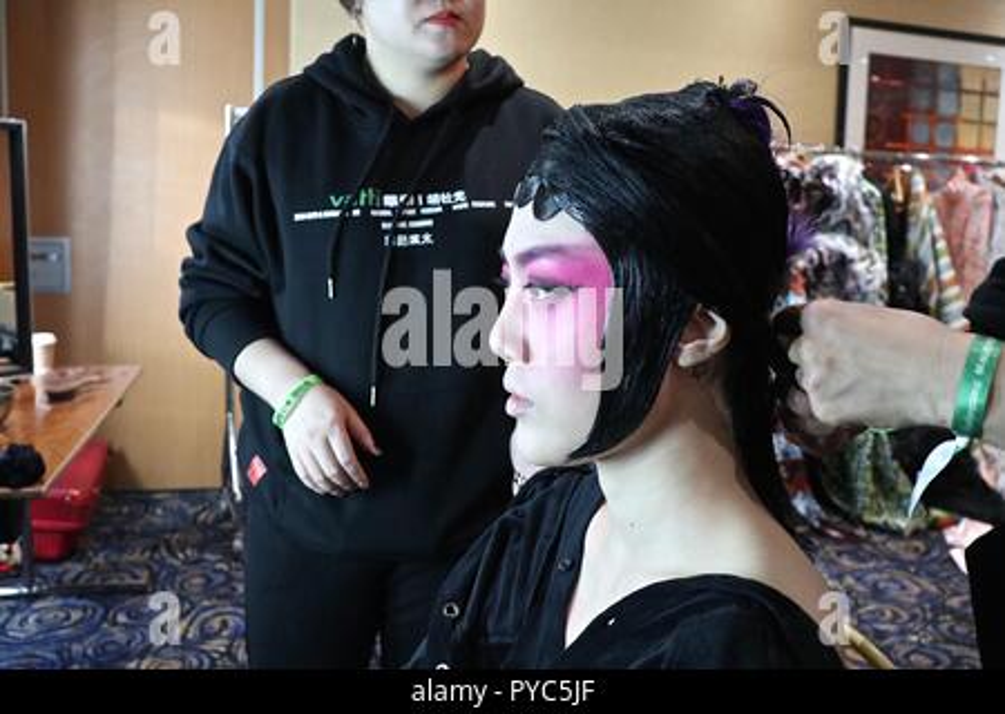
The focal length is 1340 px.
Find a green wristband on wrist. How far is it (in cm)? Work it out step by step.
Pixel: (963, 413)
Edges: (910, 516), (997, 340)
Span in pixels = √((997 - 910)² + (516 - 340)²) = 196 px
Real span ≈ 13.7 cm
Distance from the camera = focal length × real span / span in pixels = 1340 × 13.7 / 196 = 93.7 cm
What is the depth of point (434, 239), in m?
1.25
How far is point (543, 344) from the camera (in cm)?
106.8
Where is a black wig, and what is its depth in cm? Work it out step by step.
Pixel: (677, 246)
Edges: (642, 99), (780, 518)
Span in pixels = √((780 - 642)² + (518 - 99)²) = 441 px
Real span ≈ 33.9 cm
Distance from the camera = focal length × real span / span in pixels = 1340 × 33.9 / 441 = 103.0 cm
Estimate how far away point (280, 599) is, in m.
1.30
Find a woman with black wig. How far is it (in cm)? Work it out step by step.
Pixel: (655, 427)
Edges: (624, 663), (664, 97)
Span in pixels = √((664 - 624)² + (663 - 97)²) = 567 px
Real span ≈ 44.5 cm
Distance from the camera = focal length × real span / span in pixels = 1340 × 44.5 / 567 = 105.2 cm
